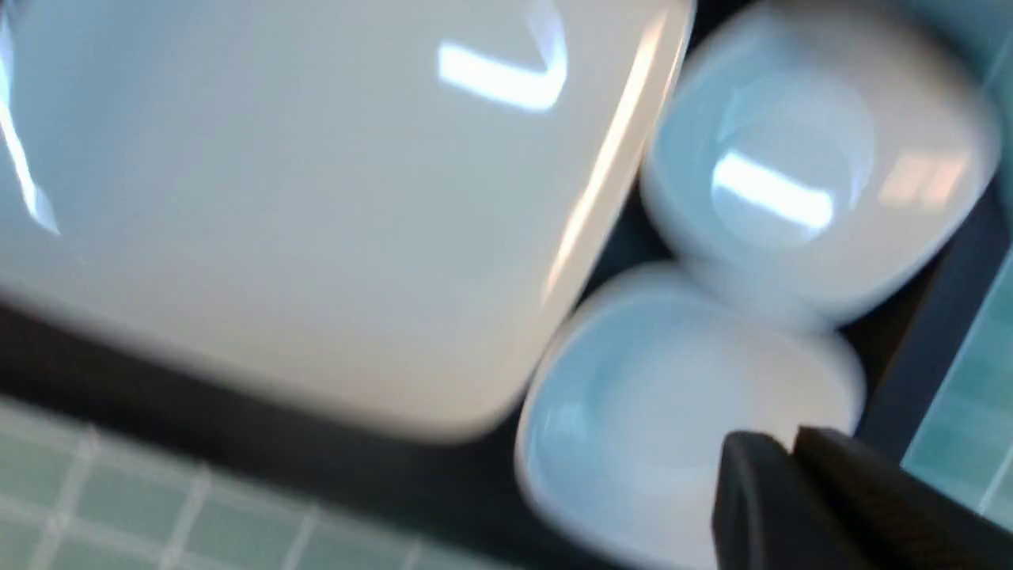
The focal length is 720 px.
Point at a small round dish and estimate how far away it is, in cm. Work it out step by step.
Pixel: (821, 163)
Opposite edges: (678, 84), (965, 217)
Span in the image = sqrt((965 - 678)^2 + (217 - 84)^2) = 316 px
True span: about 13.0 cm
Distance from the camera = focal length * true span / span in the image = 720 * 13.0 / 316 = 29.6 cm
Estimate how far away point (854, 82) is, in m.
0.292
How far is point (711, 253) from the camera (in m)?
0.303
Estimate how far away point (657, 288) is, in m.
0.297
